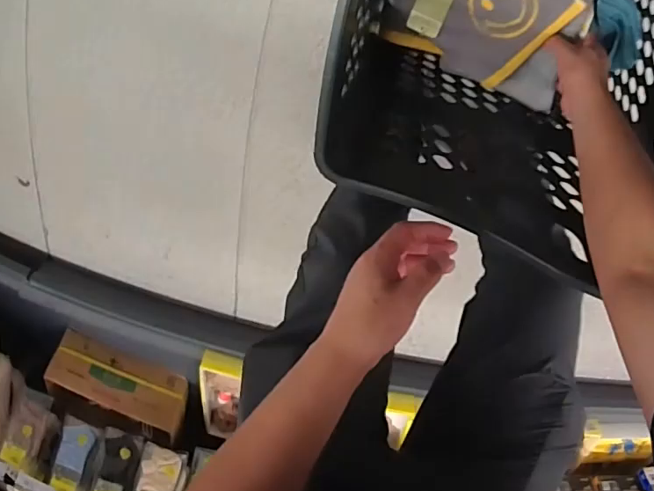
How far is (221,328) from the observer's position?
1.65 m

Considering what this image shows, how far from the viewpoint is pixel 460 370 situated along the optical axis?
603 mm

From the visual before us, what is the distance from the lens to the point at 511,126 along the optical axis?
69.8 cm

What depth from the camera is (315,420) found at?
392 mm

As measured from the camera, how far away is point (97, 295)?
1.64 metres

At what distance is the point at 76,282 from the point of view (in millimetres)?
1646

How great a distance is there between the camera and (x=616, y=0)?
60.9 cm

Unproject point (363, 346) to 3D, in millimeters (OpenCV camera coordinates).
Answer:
(24, 75, 402)

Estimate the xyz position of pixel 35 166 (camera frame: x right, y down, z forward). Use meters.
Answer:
(-0.860, -0.172, 1.380)

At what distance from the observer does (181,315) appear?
1.65 m

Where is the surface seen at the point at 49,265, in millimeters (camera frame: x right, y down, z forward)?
(-940, 102, 1626)

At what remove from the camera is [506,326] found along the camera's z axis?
586 mm
